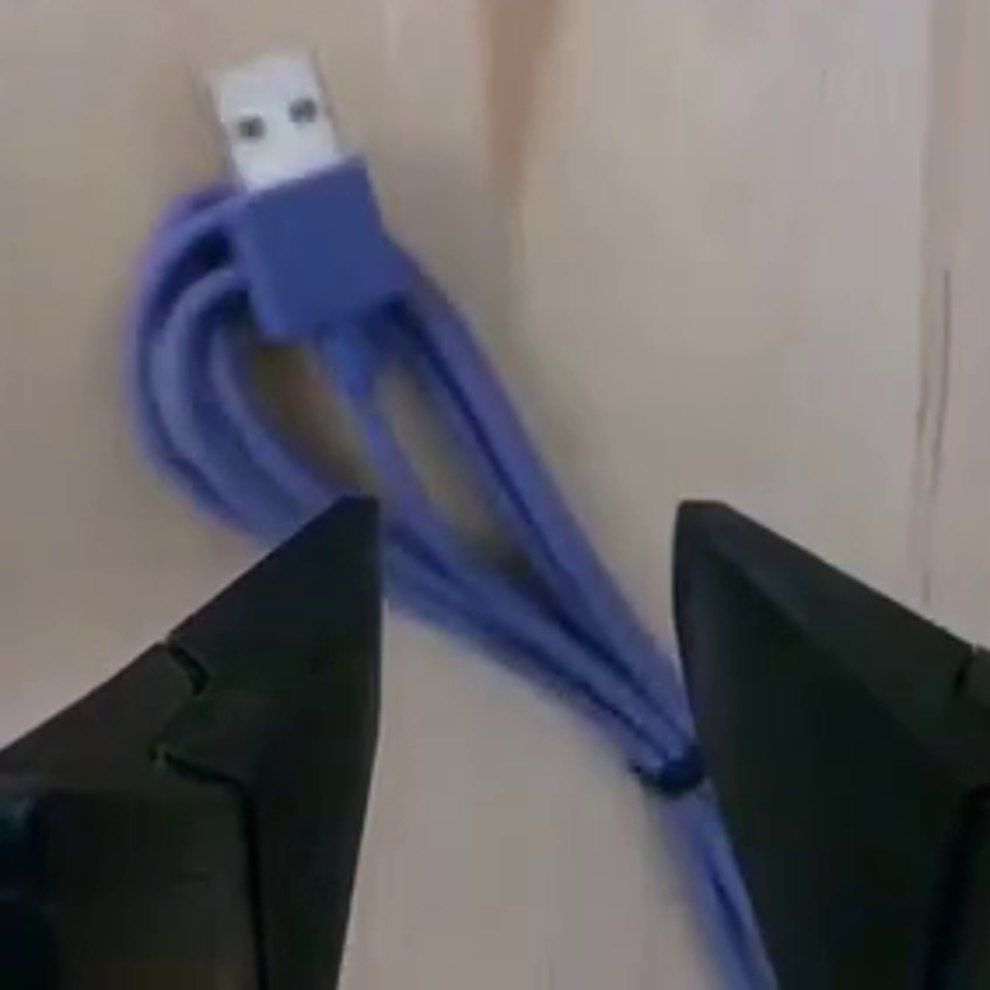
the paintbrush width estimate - not in the image
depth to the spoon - not found
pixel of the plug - (285, 166)
